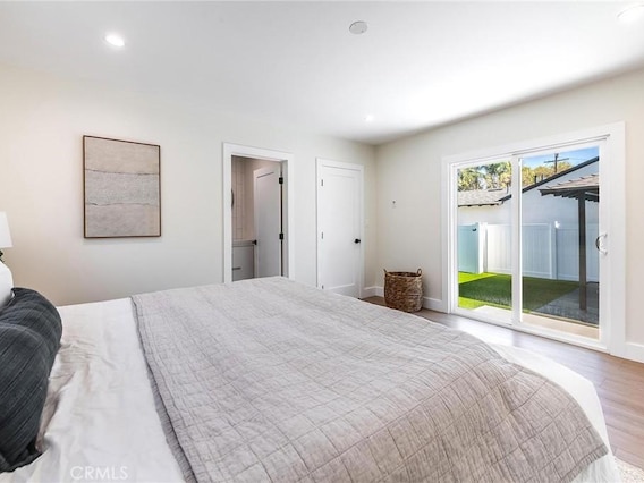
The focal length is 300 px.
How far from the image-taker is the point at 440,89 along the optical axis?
2.94 m

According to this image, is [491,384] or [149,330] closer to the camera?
[491,384]

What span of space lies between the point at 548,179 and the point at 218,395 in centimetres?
388

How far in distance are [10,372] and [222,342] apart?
0.63 meters

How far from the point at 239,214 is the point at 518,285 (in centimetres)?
424

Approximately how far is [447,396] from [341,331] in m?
0.53

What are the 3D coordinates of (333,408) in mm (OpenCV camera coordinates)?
(27, 422, 751)

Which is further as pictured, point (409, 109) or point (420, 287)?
point (420, 287)

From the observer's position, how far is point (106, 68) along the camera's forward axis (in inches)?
94.3

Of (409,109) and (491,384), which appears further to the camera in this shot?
(409,109)

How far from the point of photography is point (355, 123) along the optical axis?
12.7 feet

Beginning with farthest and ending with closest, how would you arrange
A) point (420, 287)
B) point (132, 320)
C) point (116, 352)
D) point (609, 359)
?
point (420, 287) > point (609, 359) > point (132, 320) > point (116, 352)

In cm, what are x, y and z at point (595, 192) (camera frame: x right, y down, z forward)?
(266, -48, 305)

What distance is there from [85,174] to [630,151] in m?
4.87

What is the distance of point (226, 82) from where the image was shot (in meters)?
2.68

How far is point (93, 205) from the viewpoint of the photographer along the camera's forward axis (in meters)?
2.61

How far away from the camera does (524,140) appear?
133 inches

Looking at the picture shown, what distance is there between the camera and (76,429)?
699mm

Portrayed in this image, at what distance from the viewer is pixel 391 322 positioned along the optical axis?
138cm

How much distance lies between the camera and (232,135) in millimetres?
3450

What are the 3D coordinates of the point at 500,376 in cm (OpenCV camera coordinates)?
(56, 43, 98)

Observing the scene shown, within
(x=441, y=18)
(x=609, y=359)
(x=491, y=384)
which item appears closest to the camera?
(x=491, y=384)

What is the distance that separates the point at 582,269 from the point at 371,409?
11.5 feet
